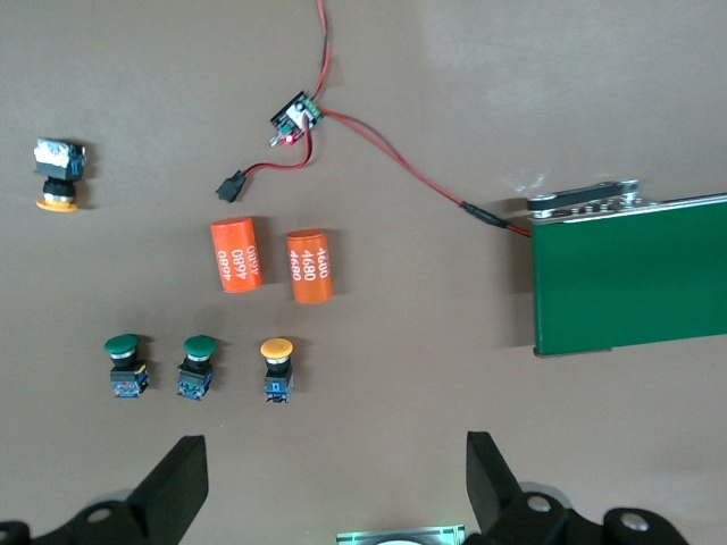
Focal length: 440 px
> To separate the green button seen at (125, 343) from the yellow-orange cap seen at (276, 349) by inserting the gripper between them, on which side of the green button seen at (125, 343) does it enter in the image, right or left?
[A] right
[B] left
[A] right
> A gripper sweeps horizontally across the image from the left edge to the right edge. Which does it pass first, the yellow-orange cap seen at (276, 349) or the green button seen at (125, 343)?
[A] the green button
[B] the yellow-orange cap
[A] the green button
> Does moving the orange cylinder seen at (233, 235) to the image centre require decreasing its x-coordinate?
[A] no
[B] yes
[A] no
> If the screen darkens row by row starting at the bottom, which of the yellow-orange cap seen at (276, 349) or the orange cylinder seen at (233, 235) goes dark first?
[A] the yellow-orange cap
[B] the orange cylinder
[A] the yellow-orange cap
